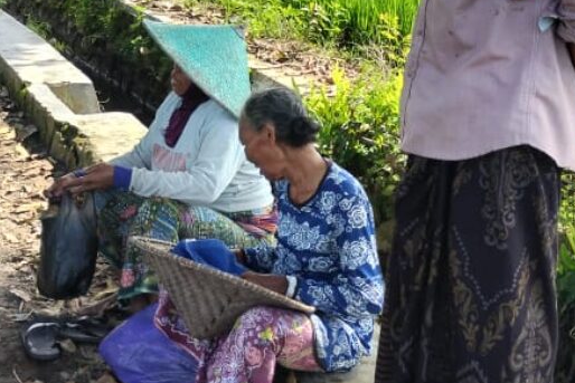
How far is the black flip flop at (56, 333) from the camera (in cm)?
300.6
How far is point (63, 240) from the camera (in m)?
3.047
